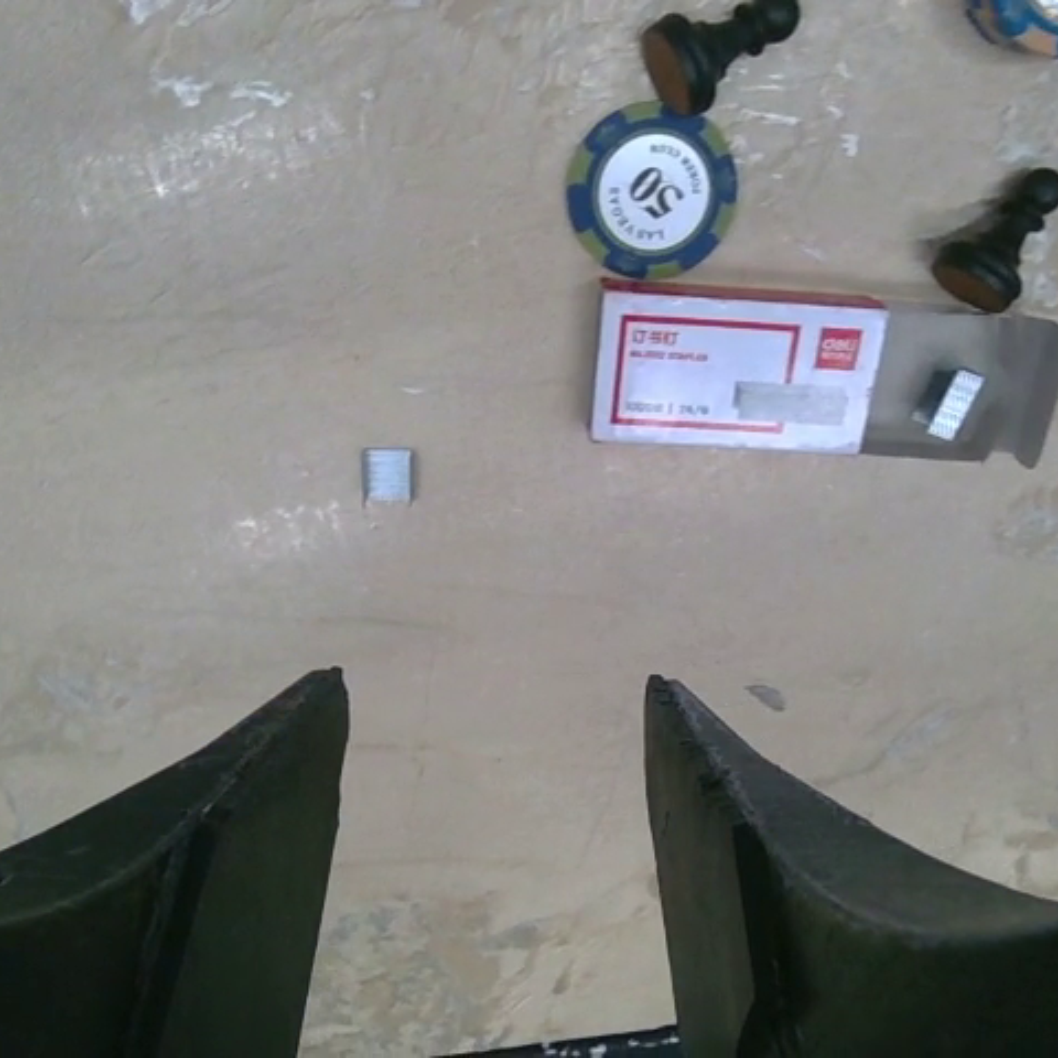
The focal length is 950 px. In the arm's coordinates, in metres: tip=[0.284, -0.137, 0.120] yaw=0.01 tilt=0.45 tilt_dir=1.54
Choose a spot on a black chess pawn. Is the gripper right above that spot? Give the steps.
Black chess pawn: pixel (691, 49)
Spot straight below the gripper: (503, 466)
Error right in the image ~ 0.039 m
Error up in the image ~ 0.097 m
Image right, in the arm's axes = (cos(yaw), sin(yaw)) = (cos(0.01), sin(0.01)) = (1.000, 0.010)
Image up, in the arm's axes = (-sin(yaw), cos(yaw)) = (-0.010, 1.000)
Move = error right * image right + error up * image up = 0.039 * (1.000, 0.010) + 0.097 * (-0.010, 1.000) = (0.038, 0.097) m
Goal = tip + move = (0.284, -0.137) + (0.038, 0.097) = (0.322, -0.040) m
Distance to move = sqrt(0.038**2 + 0.097**2) = 0.104 m
Lined up (within 0.02 m)? 0.104 >= 0.02, so no
